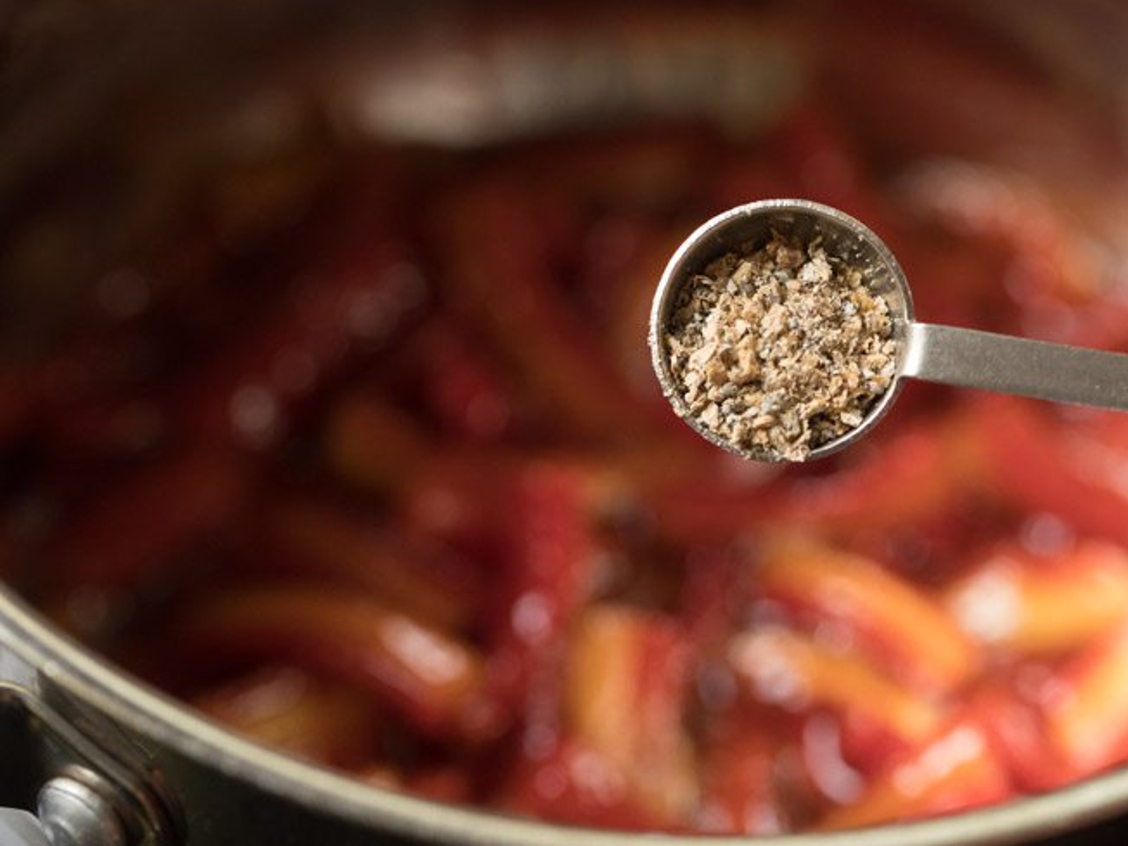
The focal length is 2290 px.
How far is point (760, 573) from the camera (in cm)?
29.9
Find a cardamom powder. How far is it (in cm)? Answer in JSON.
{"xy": [781, 348], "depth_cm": 20.1}
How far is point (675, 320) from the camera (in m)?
0.204
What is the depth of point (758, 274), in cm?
20.3
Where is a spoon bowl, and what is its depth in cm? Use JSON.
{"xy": [753, 236], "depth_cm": 20.5}
